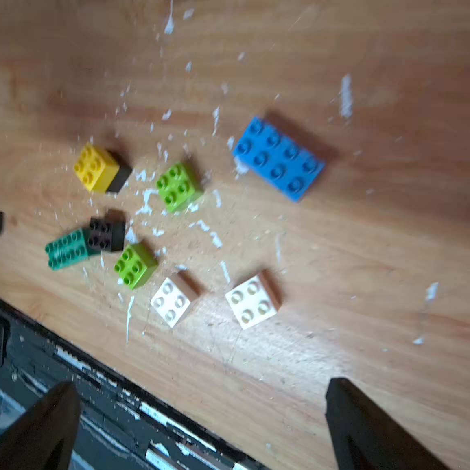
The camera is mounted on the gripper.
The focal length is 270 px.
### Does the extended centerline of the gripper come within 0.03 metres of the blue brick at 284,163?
no

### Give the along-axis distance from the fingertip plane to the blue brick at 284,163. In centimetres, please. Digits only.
14.2

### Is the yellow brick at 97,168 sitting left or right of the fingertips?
left

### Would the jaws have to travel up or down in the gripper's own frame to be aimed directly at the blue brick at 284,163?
up

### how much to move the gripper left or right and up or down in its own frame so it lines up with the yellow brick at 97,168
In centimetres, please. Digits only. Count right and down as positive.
(-10.0, -2.7)

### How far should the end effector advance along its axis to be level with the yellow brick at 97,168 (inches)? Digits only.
7.7

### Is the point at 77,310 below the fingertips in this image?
no

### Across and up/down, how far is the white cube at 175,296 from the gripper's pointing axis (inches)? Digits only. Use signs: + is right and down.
(-1.0, 2.8)

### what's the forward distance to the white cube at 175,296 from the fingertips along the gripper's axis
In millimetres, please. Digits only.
142

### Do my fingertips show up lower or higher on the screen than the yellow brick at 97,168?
lower

